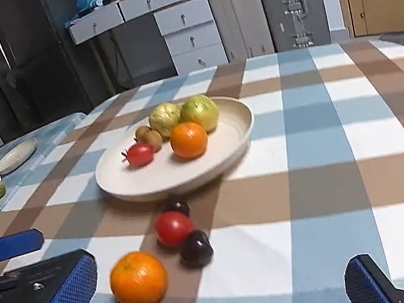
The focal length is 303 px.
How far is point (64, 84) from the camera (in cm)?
224.9
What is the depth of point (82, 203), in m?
0.366
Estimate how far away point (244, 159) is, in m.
0.334
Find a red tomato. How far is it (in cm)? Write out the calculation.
Pixel: (173, 227)
Opposite edges: (159, 243), (184, 214)
Apparent span = sqrt((184 - 159)^2 + (243 - 214)^2) = 38 px
Real span ≈ 3.2 cm
Depth = focal length * real span / apparent span = 303 * 3.2 / 38 = 25.5 cm
